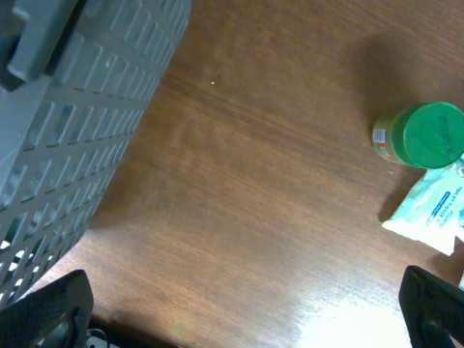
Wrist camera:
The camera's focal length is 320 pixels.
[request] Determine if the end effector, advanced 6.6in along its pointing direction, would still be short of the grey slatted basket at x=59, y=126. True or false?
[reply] False.
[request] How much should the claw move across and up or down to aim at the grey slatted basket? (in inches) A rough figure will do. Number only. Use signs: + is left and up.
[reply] 4, 1
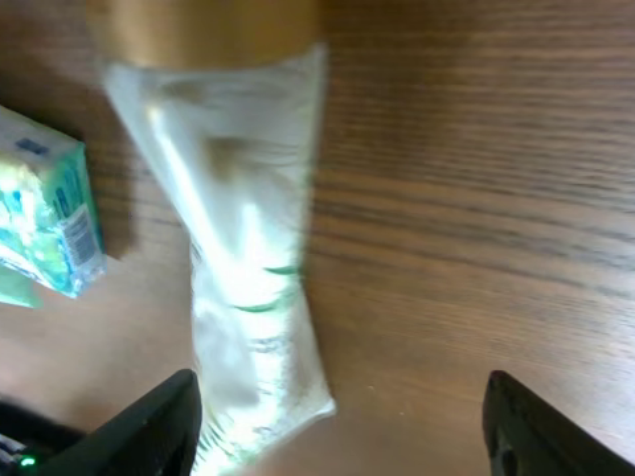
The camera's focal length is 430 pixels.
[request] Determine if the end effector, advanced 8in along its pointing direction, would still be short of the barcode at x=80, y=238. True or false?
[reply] False.
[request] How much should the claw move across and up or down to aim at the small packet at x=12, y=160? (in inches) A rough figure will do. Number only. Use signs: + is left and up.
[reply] 5, 1
